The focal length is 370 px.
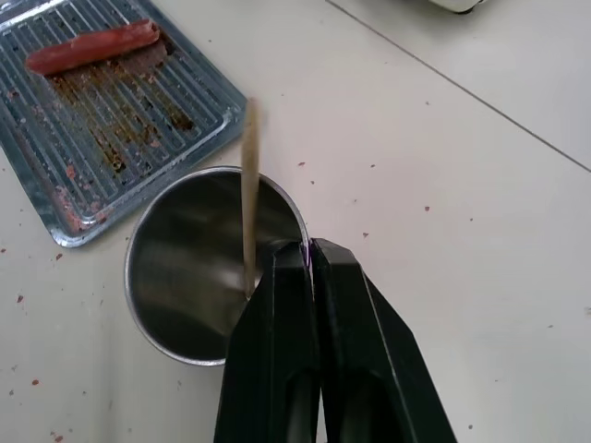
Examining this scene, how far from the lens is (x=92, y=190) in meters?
0.234

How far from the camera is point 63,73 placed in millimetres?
275

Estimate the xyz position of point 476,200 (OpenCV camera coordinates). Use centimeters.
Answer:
(10.9, -1.2, 21.2)

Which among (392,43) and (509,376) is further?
(392,43)

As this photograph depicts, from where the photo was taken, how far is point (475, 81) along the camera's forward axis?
247 millimetres

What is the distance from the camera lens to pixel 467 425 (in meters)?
0.171

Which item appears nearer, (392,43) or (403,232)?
(403,232)

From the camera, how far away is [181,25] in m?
0.311

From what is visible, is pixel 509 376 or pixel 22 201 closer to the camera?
pixel 509 376

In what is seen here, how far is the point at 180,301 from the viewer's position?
0.140 m

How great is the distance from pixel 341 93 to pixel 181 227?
0.558ft

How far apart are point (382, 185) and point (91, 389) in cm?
20.4

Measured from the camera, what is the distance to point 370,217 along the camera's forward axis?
21.6 cm

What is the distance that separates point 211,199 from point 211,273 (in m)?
0.035

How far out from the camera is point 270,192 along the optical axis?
122 millimetres

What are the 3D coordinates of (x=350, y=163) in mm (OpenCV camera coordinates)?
(39, -37, 235)

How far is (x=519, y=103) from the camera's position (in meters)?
0.236

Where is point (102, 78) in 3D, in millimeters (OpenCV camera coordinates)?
(-140, -106, 270)

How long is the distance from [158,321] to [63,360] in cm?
12.6

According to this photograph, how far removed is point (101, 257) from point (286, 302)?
7.80 inches
